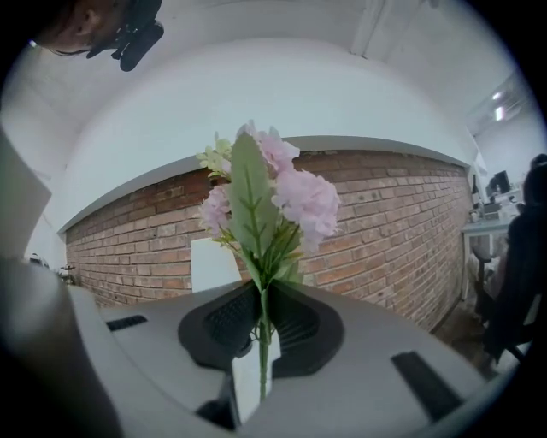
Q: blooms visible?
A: Yes.
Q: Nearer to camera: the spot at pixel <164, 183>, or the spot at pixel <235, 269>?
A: The spot at pixel <235, 269>.
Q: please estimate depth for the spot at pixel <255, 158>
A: About 7.7 cm.
